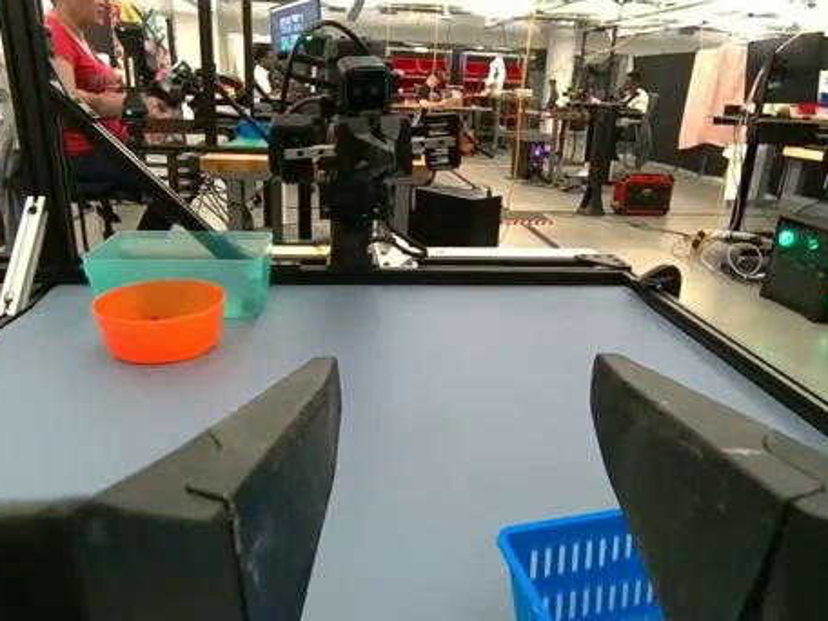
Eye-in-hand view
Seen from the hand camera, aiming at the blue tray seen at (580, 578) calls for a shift down.
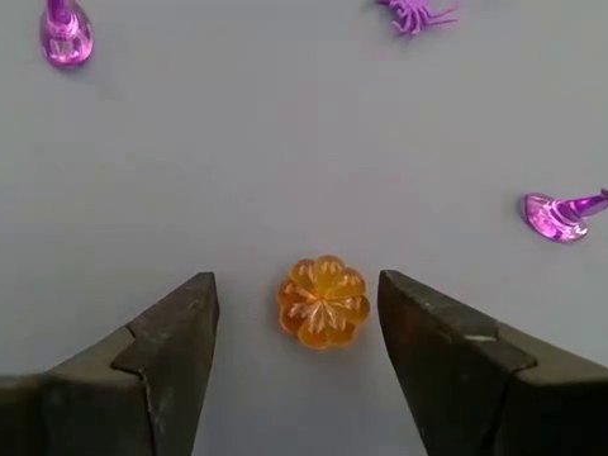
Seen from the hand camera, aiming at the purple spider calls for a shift up.
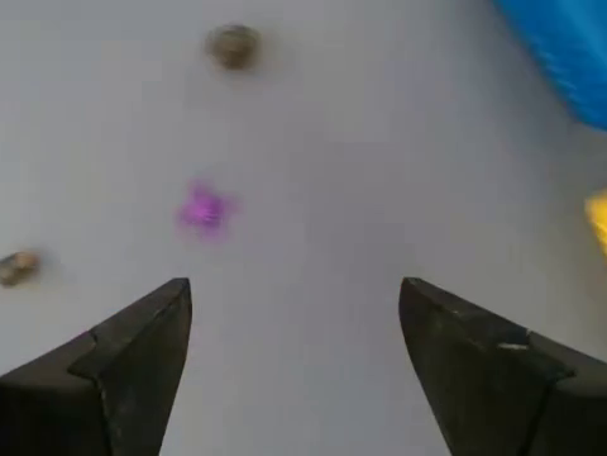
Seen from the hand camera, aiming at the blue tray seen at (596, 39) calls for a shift up.
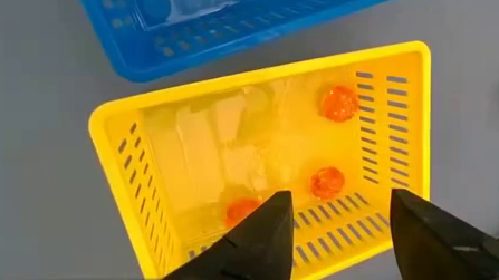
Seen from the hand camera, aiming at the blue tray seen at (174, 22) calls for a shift up.
